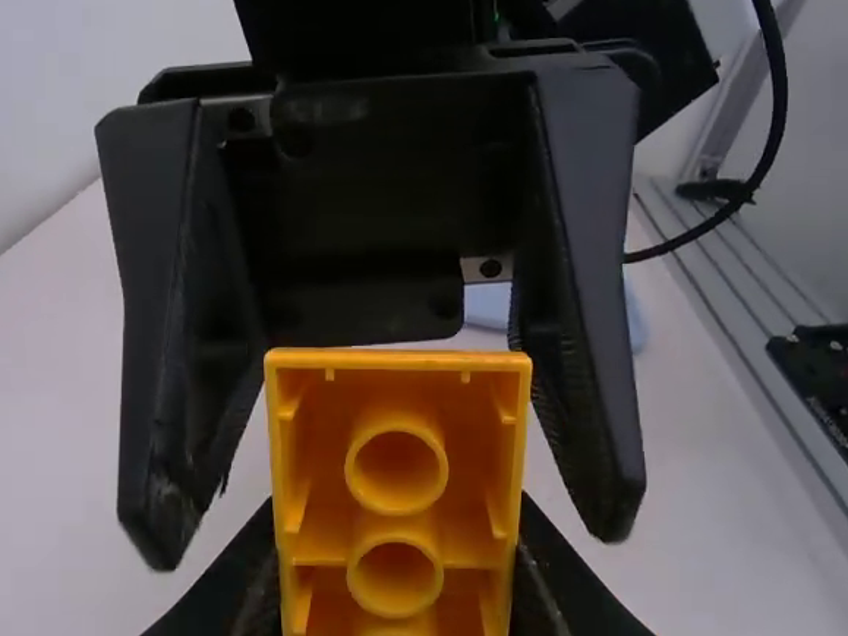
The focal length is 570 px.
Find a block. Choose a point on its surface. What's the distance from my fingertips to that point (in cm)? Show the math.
Where the fingertips would meet: pixel (402, 523), depth ≈ 9.5 cm
Block: pixel (397, 532), depth ≈ 7.2 cm
Ahead = object depth − fingertip depth = 7.2 − 9.5 = -2.3 cm
Right of the fingertips ≈ -0.1 cm
Down from the fingertips ≈ -0.7 cm
Straight-line distance = √(ahead² + right² + down²) = √((-2.3)² + (-0.1)² + (-0.7)²) = 2.4 cm
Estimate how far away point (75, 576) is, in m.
0.289
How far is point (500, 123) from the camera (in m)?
0.118
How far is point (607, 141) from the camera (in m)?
0.098
